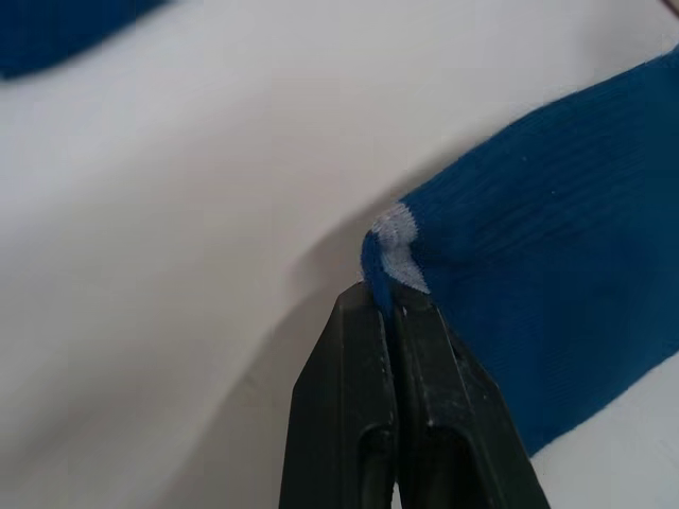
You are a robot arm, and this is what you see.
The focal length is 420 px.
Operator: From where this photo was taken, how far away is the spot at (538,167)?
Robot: 11.0 centimeters
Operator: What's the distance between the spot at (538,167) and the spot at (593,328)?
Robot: 4.5 centimeters
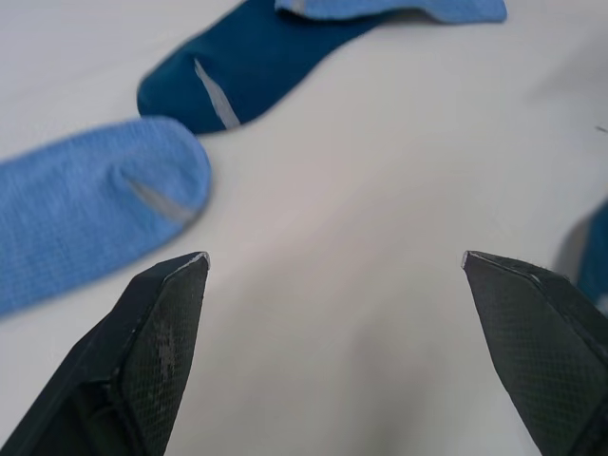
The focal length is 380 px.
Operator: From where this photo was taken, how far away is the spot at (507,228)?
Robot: 17.0 centimeters
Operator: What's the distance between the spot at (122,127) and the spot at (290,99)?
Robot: 9.0 centimeters
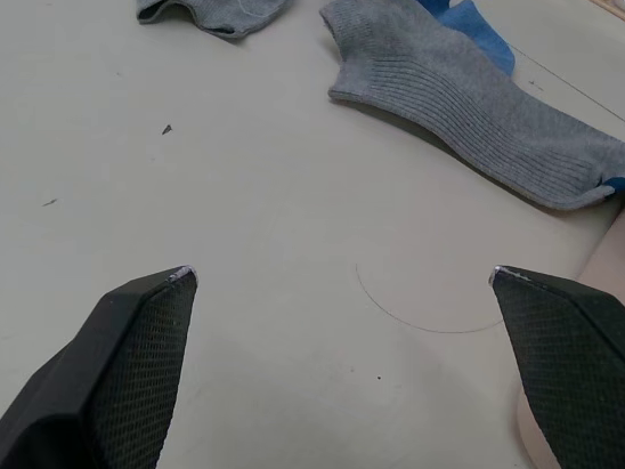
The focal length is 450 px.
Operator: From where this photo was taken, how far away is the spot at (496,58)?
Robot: 27.4 centimeters
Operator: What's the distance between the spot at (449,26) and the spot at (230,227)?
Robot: 19.8 centimeters
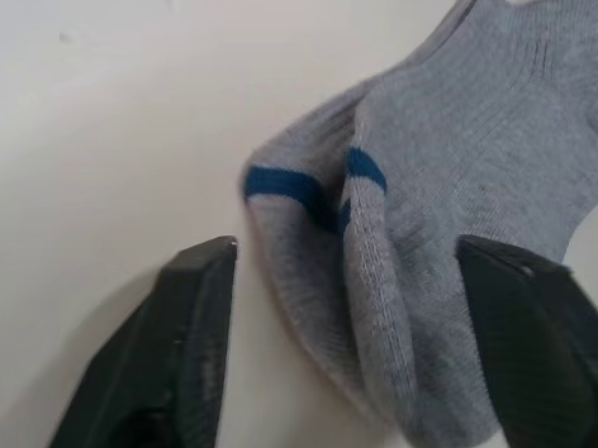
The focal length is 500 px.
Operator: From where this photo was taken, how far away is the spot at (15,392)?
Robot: 8.0 centimeters
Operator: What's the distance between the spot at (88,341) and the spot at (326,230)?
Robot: 5.7 centimeters
